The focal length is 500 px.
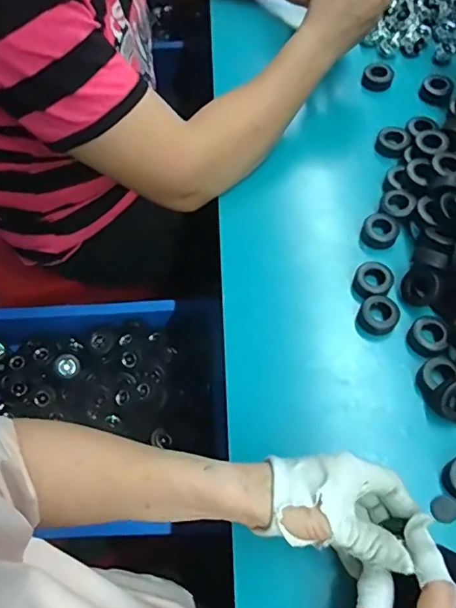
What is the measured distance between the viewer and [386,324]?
1.576 feet

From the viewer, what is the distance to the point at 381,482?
14.27 inches

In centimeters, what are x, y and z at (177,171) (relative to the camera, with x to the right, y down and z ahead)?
(-5.2, -13.3, 51.7)

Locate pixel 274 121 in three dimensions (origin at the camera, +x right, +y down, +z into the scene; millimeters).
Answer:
(49, -195, 553)

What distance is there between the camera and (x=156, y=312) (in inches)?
28.29

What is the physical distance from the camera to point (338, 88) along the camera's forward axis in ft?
2.281

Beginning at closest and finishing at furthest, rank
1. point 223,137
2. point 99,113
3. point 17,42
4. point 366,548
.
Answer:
point 366,548
point 17,42
point 99,113
point 223,137

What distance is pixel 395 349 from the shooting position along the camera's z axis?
486 millimetres

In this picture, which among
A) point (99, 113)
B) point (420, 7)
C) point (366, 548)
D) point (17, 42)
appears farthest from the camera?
point (420, 7)

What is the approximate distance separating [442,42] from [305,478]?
61.1 cm

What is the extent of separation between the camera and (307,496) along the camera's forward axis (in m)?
0.327

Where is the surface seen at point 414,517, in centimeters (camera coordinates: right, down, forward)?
(13.6, 15.6, 35.6)

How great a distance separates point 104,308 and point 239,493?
0.438m

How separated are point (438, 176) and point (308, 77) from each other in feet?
0.577

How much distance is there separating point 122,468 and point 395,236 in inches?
14.06

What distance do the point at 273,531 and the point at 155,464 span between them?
9.6cm

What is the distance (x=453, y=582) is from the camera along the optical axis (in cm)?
31.4

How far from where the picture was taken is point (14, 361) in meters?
0.749

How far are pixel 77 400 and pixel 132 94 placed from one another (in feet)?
1.275

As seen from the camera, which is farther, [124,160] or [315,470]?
[124,160]

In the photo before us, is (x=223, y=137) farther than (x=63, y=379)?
No

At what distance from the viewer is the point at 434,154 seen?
539 millimetres

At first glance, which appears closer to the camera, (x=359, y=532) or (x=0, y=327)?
(x=359, y=532)
